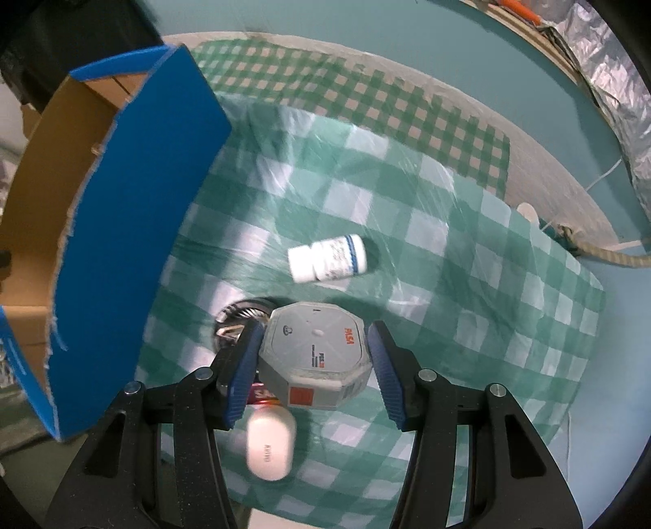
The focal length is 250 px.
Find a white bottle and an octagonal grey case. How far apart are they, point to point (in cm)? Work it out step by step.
White bottle: at (327, 263), depth ~ 16.3 cm
Octagonal grey case: at (317, 358), depth ~ 10.6 cm
Difference in the image plane ~ 4.2 cm
Depth difference = 16.3 - 10.6 = 5.7 cm
Total distance = sqrt(difference in the image plane**2 + depth difference**2) = sqrt(4.2**2 + 5.7**2) = 7.1 cm
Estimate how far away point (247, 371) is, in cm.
9.0
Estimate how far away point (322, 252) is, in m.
0.164
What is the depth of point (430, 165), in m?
0.189
